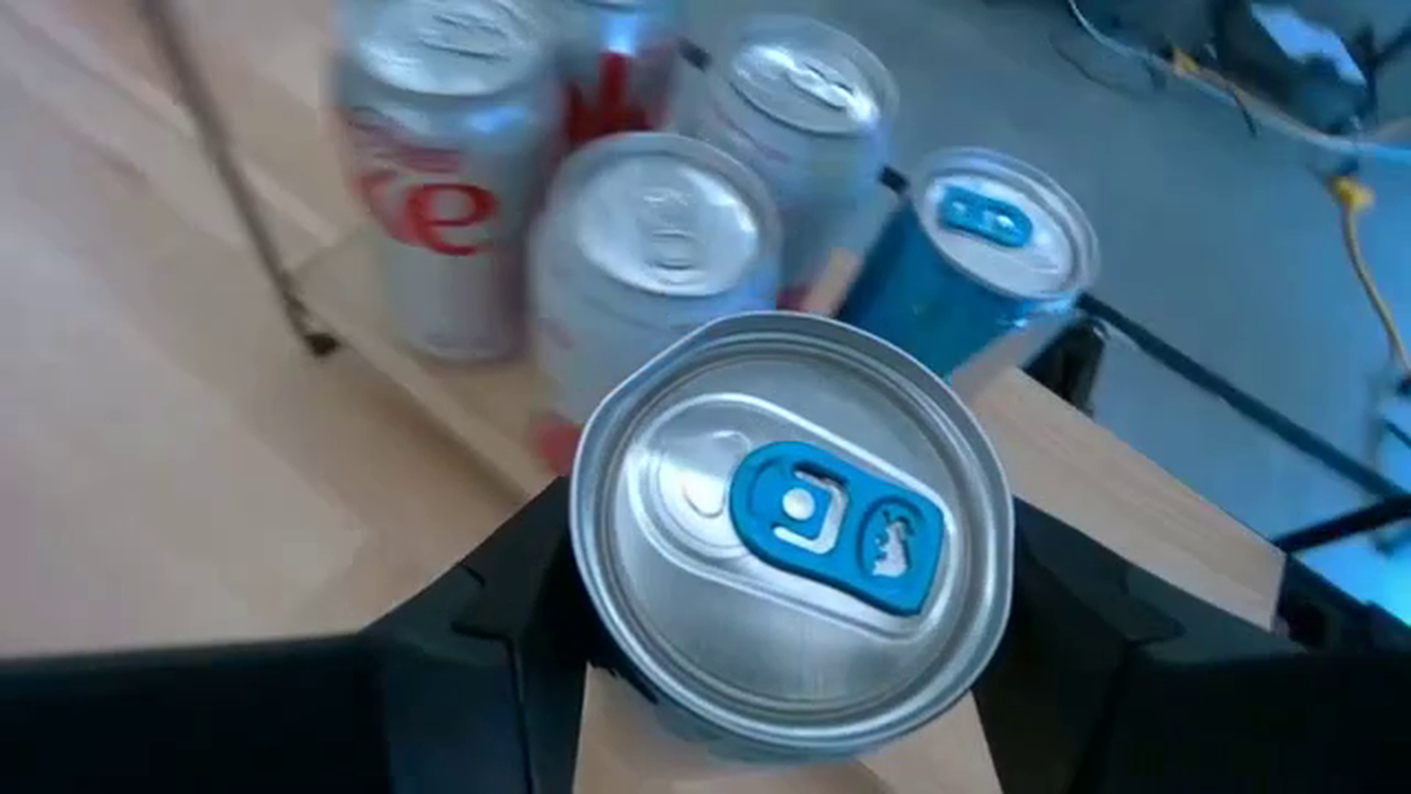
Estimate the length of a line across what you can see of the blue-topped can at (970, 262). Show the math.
Physical size ~ 5.0 cm
Opposite edges: (893, 215), (1053, 313)
Apparent size = sqrt((1053 - 893)**2 + (313 - 215)**2) = 188 px
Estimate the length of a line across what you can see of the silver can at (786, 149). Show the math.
Physical size ~ 6.0 cm
Opposite edges: (707, 97), (863, 200)
Apparent size = sqrt((863 - 707)**2 + (200 - 97)**2) = 187 px
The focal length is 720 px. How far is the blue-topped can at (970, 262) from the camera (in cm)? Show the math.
Depth = focal length * physical size / apparent size = 720 * 5.0 / 188 = 19.1 cm
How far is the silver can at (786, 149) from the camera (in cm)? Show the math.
Depth = focal length * physical size / apparent size = 720 * 6.0 / 187 = 23.1 cm
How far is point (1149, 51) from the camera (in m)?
2.137
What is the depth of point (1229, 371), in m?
1.482
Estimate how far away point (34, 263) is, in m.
0.331
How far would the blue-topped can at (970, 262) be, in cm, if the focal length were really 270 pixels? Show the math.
Depth = focal length * physical size / apparent size = 270 * 5.0 / 188 = 7.2 cm
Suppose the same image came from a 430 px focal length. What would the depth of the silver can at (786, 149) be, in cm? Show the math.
Depth = focal length * physical size / apparent size = 430 * 6.0 / 187 = 13.8 cm
